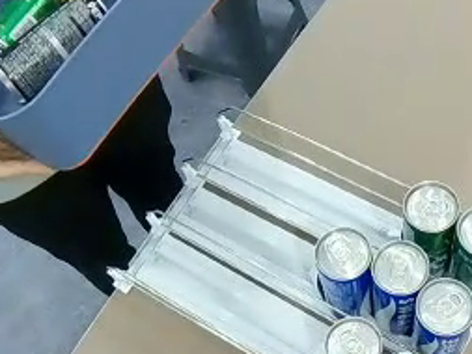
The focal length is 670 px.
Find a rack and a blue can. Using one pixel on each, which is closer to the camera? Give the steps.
Rack: pixel (224, 256), depth ≈ 75.8 cm
Blue can: pixel (344, 250), depth ≈ 59.2 cm
Compare the depths: 59.2 < 75.8
Answer: blue can
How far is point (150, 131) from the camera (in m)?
1.002
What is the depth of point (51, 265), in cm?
183.5
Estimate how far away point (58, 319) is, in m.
1.769
